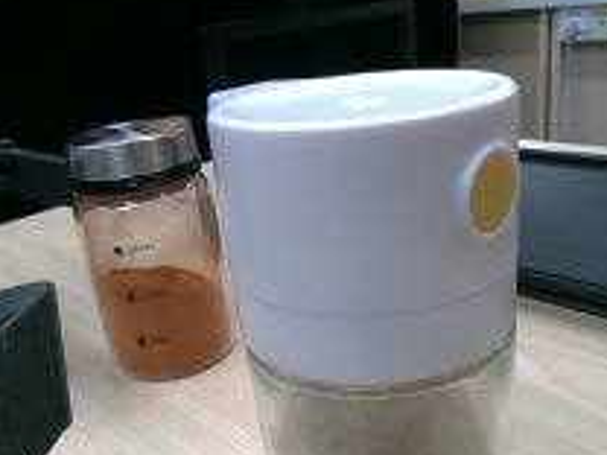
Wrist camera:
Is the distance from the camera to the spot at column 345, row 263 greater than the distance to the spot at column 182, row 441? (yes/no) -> No.
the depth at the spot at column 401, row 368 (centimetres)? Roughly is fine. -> The spot at column 401, row 368 lies at roughly 11 centimetres from the camera.
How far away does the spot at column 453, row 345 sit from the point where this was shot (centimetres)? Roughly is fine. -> From the lens, the spot at column 453, row 345 is about 11 centimetres away.
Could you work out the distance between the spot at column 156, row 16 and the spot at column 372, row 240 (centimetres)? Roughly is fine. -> The actual distance between the spot at column 156, row 16 and the spot at column 372, row 240 is close to 155 centimetres.
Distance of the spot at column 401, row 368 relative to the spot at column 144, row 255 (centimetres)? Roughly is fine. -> Measured point to point, the spot at column 144, row 255 and the spot at column 401, row 368 are 18 centimetres apart.
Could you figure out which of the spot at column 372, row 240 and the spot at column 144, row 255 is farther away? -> Measured from the camera, the farther of the spot at column 372, row 240 and the spot at column 144, row 255 is the spot at column 144, row 255.
